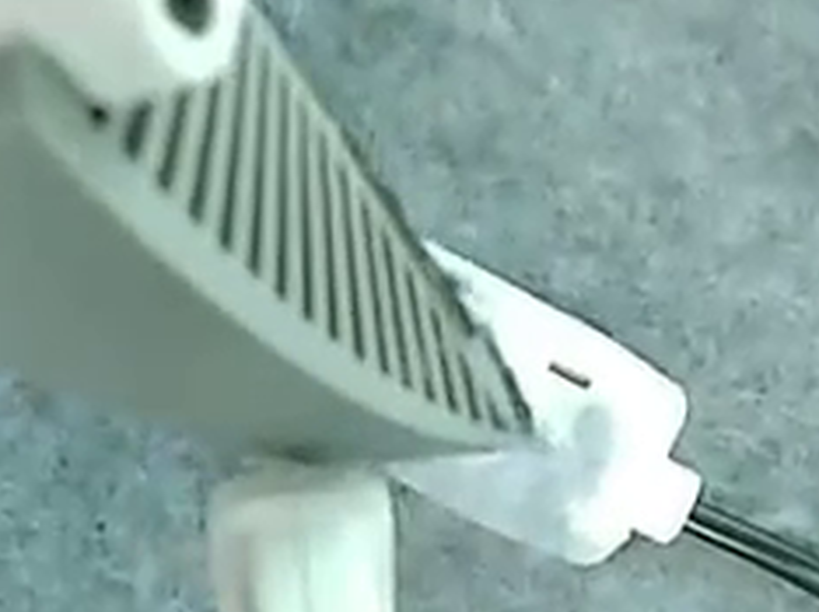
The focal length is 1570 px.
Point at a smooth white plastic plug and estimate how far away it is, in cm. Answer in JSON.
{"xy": [600, 480], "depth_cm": 22.1}
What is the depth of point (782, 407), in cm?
24.6
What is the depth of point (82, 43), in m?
0.073
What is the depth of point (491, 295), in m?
0.224
